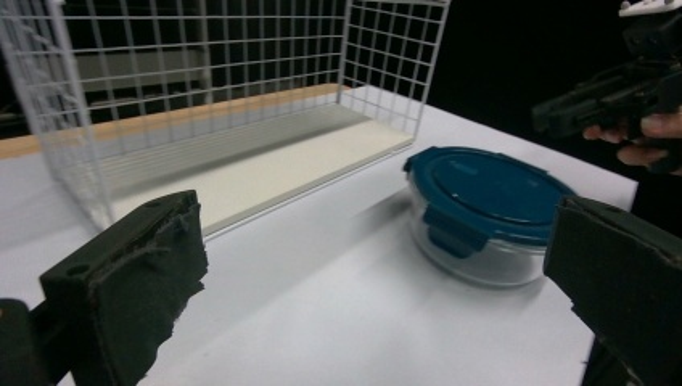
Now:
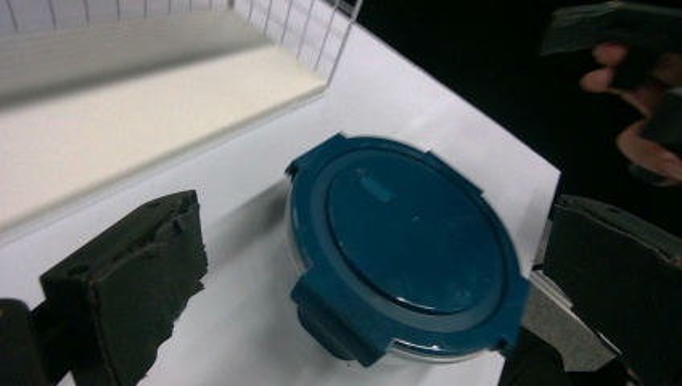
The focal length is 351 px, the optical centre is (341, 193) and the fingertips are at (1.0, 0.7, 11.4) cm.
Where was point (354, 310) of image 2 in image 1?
[465, 217]
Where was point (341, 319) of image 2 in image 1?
[458, 220]
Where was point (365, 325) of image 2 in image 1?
[473, 222]
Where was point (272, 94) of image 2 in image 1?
[377, 145]
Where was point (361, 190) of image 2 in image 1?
[455, 169]
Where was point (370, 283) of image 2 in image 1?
[473, 208]
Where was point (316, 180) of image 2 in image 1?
[424, 167]
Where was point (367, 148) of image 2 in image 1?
[453, 152]
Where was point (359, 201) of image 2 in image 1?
[455, 174]
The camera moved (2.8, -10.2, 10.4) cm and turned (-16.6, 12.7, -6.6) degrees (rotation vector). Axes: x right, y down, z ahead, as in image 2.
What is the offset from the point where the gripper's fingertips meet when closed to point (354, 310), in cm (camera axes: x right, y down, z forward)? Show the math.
Same point in image 1: (465, 217)
Lens distortion: small
With the camera's turn undone = (465, 217) rotated by (16.6, -12.7, 6.6) degrees = (386, 125)
Disparity in y = 125 − 310 = -185 px
Pixels from centre = 125 − 193 = -68 px
Depth = (focal length × move down − pixels from centre × move ahead) / disparity = (351 × (-10.2) − (-68) × 10.4) / (-185) = (-3580.2 − (-707.2)) / (-185) = -2873 / (-185) = 15.5 cm
Right of the camera = (x − centre x) × depth / focal length = (354 − 341) × 15.5 / 351 = 0.6 cm
Down from the camera = (y − centre y) × depth / focal length = (310 − 193) × 15.5 / 351 = 5.2 cm
Offset = (right, down, depth) − fingertips = (0.6, 5.2, 15.5) − (1.0, 0.7, 11.4) = (-0.4, 4.5, 4.1) cm
Between the fingers? no
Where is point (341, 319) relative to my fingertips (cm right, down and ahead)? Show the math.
Same point in image 1: (458, 220)
Lens distortion: small
With the camera's turn undone = (458, 220) rotated by (16.6, -12.7, 6.6) degrees = (379, 127)
Disparity in y = 127 − 319 = -192 px
Pixels from centre = 127 − 193 = -66 px
Depth = (focal length × move down − pixels from centre × move ahead) / disparity = (351 × (-10.2) − (-66) × 10.4) / (-192) = (-3580.2 − (-686.4)) / (-192) = -2893.8 / (-192) = 15.1 cm
Right of the camera = (x − centre x) × depth / focal length = (341 − 341) × 15.1 / 351 = 0.0 cm
Down from the camera = (y − centre y) × depth / focal length = (319 − 193) × 15.1 / 351 = 5.4 cm
Offset = (right, down, depth) − fingertips = (0.0, 5.4, 15.1) − (1.0, 0.7, 11.4) = (-1.0, 4.7, 3.7) cm
Between the fingers? no
